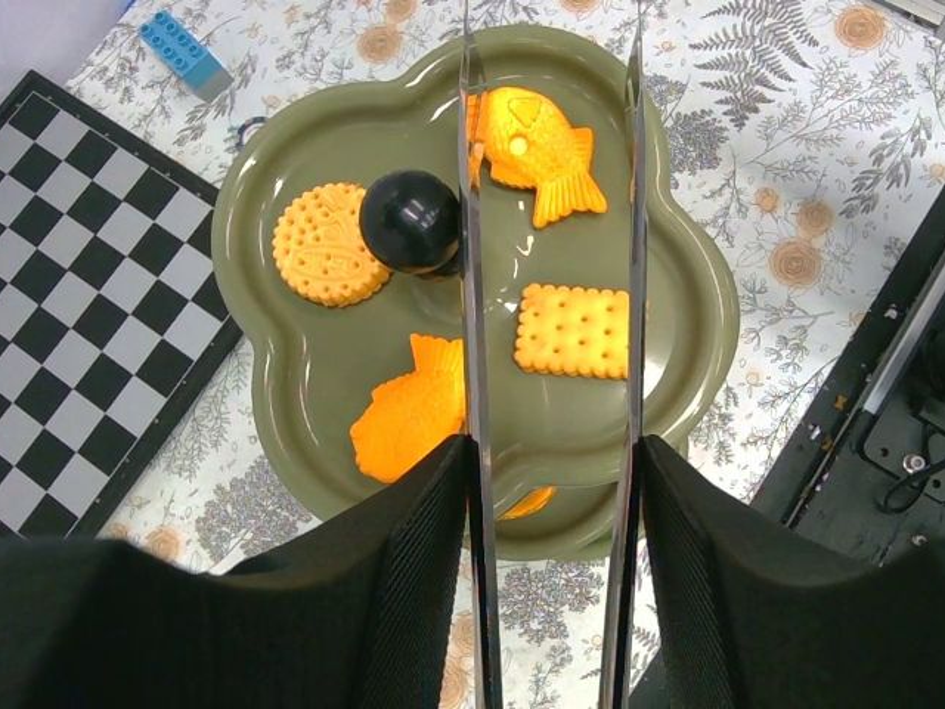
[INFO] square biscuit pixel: (573, 328)
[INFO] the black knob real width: 0.027 m
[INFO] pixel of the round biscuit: (325, 244)
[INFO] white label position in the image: not in this picture
